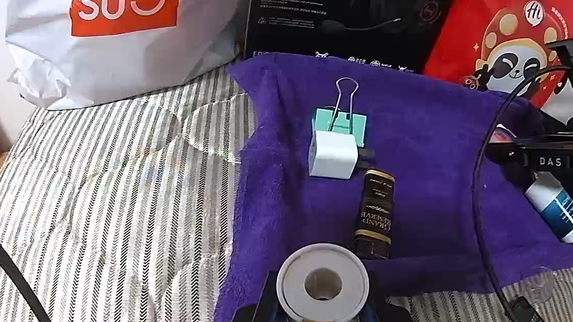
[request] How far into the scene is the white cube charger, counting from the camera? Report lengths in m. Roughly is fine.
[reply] 0.21 m
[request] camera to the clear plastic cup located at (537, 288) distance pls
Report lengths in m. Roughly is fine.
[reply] 0.21 m
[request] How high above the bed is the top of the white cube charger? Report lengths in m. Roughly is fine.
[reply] 0.03 m
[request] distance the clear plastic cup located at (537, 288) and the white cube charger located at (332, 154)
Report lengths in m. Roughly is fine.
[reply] 0.20 m
